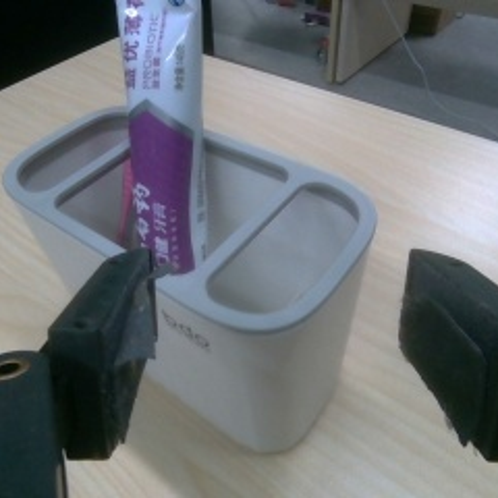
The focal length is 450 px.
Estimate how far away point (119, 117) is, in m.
0.220
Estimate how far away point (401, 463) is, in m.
0.208
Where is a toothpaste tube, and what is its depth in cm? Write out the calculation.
Pixel: (160, 23)
Endpoints: (128, 137), (201, 135)
Size in pixels = √((201 - 128)² + (137 - 135)²) = 73 px
Actual size ≈ 3.0 cm
Depth = focal length · actual size / size in pixels = 450 · 3.0 / 73 = 18.5 cm
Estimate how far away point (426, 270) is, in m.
0.089
